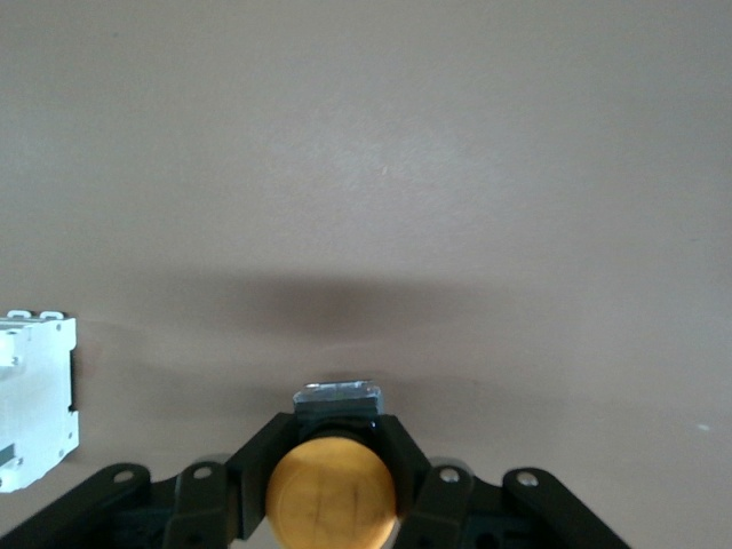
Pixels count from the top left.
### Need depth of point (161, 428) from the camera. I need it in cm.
Roughly 24.5 cm from the viewpoint.

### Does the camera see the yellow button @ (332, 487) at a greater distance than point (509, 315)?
Nope

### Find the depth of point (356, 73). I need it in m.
The depth is 0.226 m.

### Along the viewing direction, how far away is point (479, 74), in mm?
226 mm.

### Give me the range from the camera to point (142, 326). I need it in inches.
9.4 in, roughly.

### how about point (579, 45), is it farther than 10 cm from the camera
Yep

